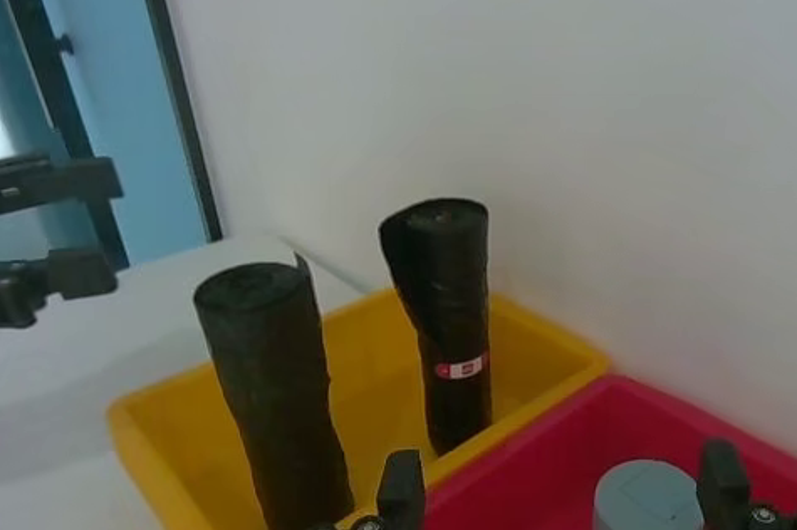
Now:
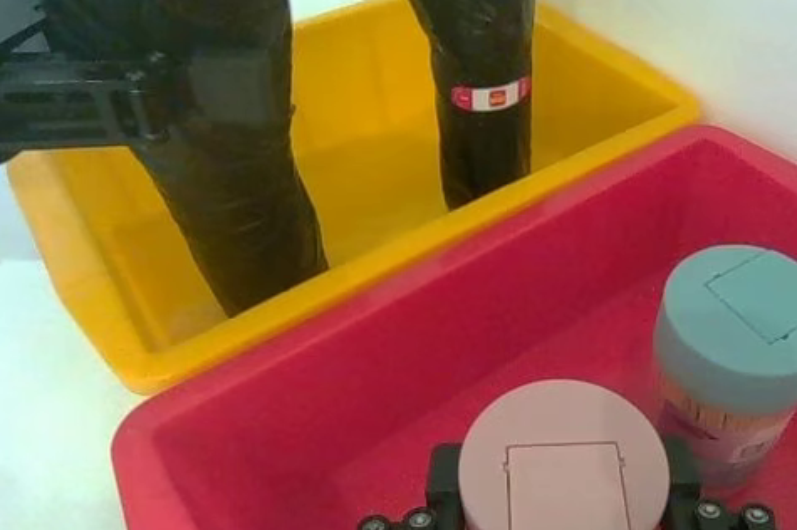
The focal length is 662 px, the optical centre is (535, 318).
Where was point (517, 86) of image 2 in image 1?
[480, 359]
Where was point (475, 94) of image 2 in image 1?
[452, 368]
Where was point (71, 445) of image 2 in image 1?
out of view
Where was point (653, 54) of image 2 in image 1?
[572, 325]
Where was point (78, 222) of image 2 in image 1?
[178, 485]
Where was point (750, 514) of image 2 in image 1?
on the gripper
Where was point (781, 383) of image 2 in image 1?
out of view
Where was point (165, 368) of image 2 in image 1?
out of view
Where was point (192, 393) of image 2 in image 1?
out of view
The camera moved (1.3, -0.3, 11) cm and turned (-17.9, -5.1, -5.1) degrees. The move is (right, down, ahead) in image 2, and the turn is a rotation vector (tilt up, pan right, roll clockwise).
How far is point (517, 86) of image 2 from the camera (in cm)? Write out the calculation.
Match in image 1: (480, 359)
Lens distortion: small
With the camera's turn undone = (480, 359) rotated by (17.9, 5.1, 5.1) degrees = (545, 146)
Parallax in y = 146 - 86 = 60 px
Pixels from centre = 146 - 318 = -172 px
Depth = (focal length * move down - pixels from centre * move ahead) / parallax = (662 * (-0.3) - (-172) * 11) / 60 = (-198.6 - (-1892)) / 60 = 1693.4 / 60 = 28.2 cm
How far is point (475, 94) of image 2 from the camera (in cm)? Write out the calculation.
Match in image 1: (452, 368)
Lens distortion: small
With the camera's turn undone = (452, 368) rotated by (17.9, 5.1, 5.1) degrees = (516, 153)
Parallax in y = 153 - 94 = 59 px
Pixels from centre = 153 - 318 = -165 px
Depth = (focal length * move down - pixels from centre * move ahead) / parallax = (662 * (-0.3) - (-165) * 11) / 59 = (-198.6 - (-1815)) / 59 = 1616.4 / 59 = 27.4 cm
